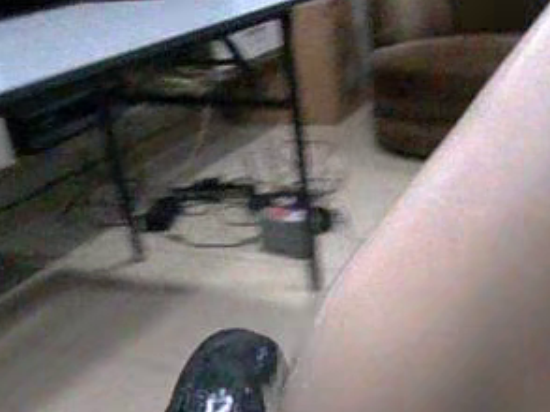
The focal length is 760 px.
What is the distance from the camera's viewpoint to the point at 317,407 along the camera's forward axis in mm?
63

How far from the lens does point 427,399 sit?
0.058 metres

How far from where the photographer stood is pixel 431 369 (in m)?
0.057

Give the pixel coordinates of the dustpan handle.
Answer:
[528,317]

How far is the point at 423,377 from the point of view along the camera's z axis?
5.8cm

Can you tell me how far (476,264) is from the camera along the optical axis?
56 mm
